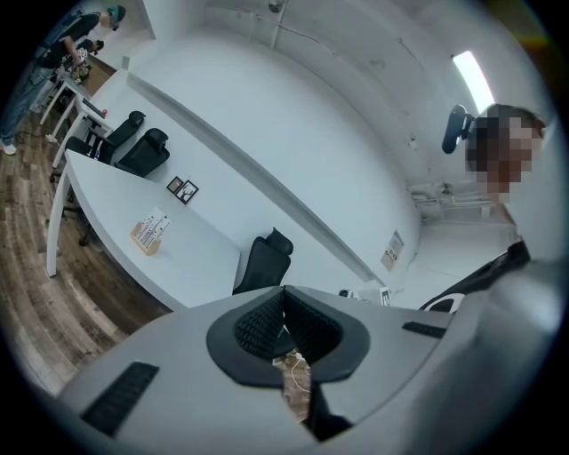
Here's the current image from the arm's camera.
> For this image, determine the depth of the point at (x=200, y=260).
Its depth is about 20.2 in.
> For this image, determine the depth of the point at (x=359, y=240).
Its depth is about 53.2 in.
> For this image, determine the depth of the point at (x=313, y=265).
Its depth is about 53.9 in.
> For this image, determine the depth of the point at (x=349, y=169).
Its depth is about 50.3 in.
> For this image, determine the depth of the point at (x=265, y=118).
Its depth is about 40.9 in.
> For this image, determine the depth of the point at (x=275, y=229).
Its depth is about 44.5 in.
